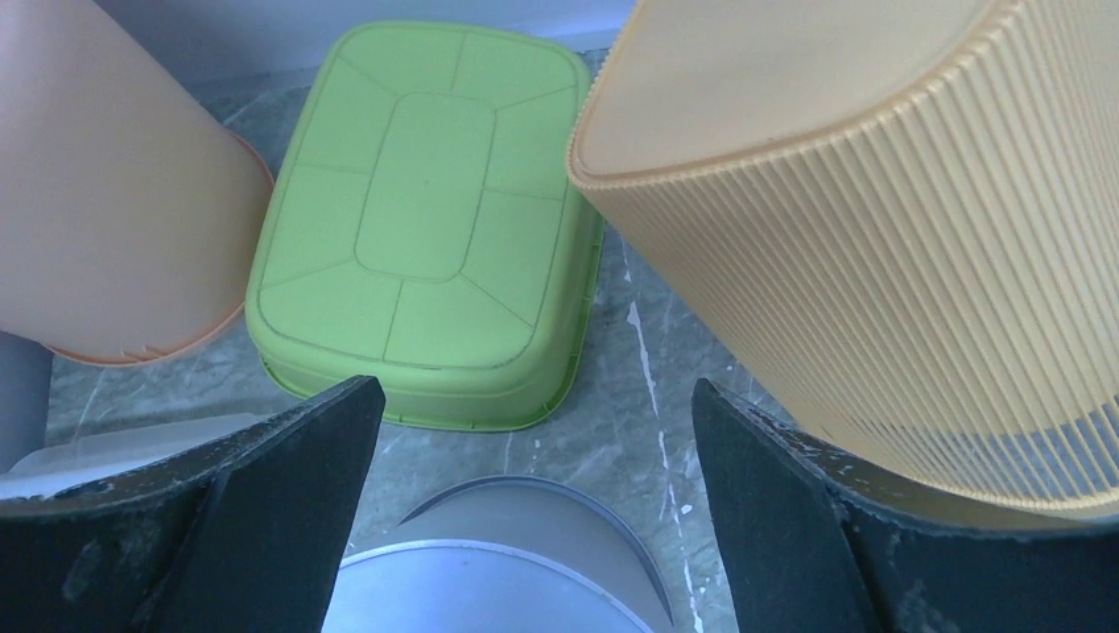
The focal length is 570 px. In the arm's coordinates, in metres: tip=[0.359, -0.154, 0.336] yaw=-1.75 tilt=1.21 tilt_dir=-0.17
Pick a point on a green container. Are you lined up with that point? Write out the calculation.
Green container: pixel (425, 264)
Where the gripper would land if lowered vertically: (550, 472)
Error right in the image ≈ -0.095 m
Error up in the image ≈ 0.143 m
Image right, in the arm's axes = (cos(yaw), sin(yaw)) = (cos(-1.75), sin(-1.75)) = (-0.178, -0.984)
Image up, in the arm's axes = (-sin(yaw), cos(yaw)) = (0.984, -0.178)
Move = error right × image right + error up × image up = -0.095 × (-0.178, -0.984) + 0.143 × (0.984, -0.178) = (0.158, 0.068) m
New position = tip + move = (0.359, -0.154) + (0.158, 0.068) = (0.517, -0.086) m
Length of the move = √(0.158² + 0.068²) = 0.172 m
Lined up (within 0.02 m)? 0.172 ≥ 0.02, so no
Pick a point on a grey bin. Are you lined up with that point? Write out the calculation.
Grey bin: pixel (511, 557)
Where the gripper would land if lowered vertically: (550, 472)
Error right in the image ≈ -0.009 m
Error up in the image ≈ -0.046 m
Image right, in the arm's axes = (cos(yaw), sin(yaw)) = (cos(-1.75), sin(-1.75)) = (-0.178, -0.984)
Image up, in the arm's axes = (-sin(yaw), cos(yaw)) = (0.984, -0.178)
Move = error right × image right + error up × image up = -0.009 × (-0.178, -0.984) + (-0.046) × (0.984, -0.178) = (-0.044, 0.017) m
New position = tip + move = (0.359, -0.154) + (-0.044, 0.017) = (0.315, -0.137) m
Length of the move = √((-0.044)² + 0.017²) = 0.047 m
Lined up (within 0.02 m)? 0.047 ≥ 0.02, so no
